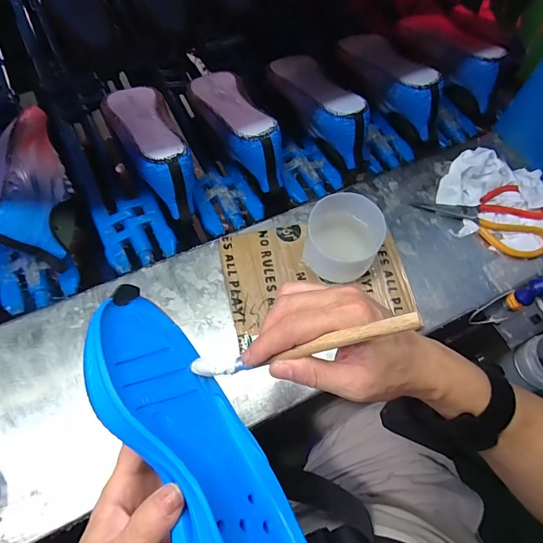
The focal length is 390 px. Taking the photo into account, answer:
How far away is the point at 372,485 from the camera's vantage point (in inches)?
19.50

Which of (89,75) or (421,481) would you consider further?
(89,75)

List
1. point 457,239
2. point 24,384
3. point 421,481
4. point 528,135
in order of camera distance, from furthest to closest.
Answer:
point 528,135, point 457,239, point 421,481, point 24,384

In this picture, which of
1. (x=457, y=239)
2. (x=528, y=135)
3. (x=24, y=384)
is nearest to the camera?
(x=24, y=384)

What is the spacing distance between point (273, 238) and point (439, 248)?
23.9 cm

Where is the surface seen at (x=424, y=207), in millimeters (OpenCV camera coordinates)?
(228, -96, 582)

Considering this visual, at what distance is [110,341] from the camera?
275 millimetres

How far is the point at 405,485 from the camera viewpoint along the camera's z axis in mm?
485

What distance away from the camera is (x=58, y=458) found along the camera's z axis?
1.383 feet

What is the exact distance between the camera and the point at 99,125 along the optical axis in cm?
67.5

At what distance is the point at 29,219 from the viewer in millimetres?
490

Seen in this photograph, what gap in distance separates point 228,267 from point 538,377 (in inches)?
18.37

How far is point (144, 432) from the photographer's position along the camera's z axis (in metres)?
0.248

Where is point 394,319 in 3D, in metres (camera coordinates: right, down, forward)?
(0.073, 0.029, 0.232)

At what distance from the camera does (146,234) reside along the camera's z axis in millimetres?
581

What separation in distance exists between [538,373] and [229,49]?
775mm

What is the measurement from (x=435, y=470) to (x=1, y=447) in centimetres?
52.5

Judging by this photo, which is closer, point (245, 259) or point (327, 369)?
point (327, 369)

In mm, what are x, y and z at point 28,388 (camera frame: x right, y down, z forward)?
(-271, 130, 442)

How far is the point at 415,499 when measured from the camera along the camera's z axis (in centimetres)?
47.5

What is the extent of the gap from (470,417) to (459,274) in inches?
11.38

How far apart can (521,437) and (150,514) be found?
265 millimetres
